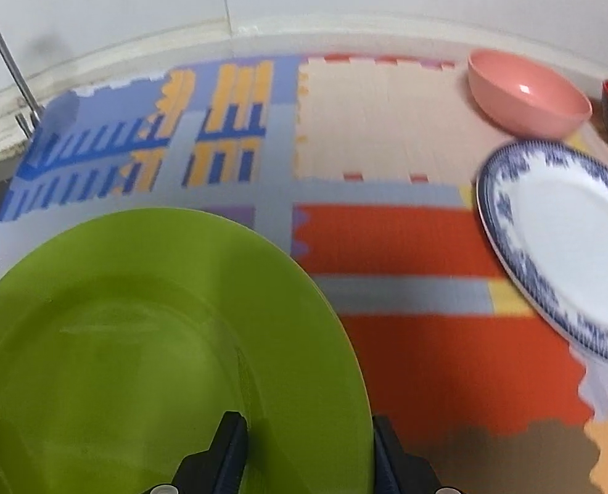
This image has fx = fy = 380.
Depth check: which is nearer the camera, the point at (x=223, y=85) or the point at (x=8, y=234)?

Should be the point at (x=8, y=234).

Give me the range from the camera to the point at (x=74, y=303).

159 millimeters.

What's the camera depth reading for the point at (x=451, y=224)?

248 millimeters or so.

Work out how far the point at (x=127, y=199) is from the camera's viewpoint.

It's 281 millimeters away.

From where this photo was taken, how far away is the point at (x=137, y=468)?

The depth is 117 millimeters.

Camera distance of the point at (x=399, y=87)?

About 357 millimeters.

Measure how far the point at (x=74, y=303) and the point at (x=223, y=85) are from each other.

I'd say 294 millimeters.

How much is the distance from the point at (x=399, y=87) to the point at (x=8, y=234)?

Around 404 millimeters.

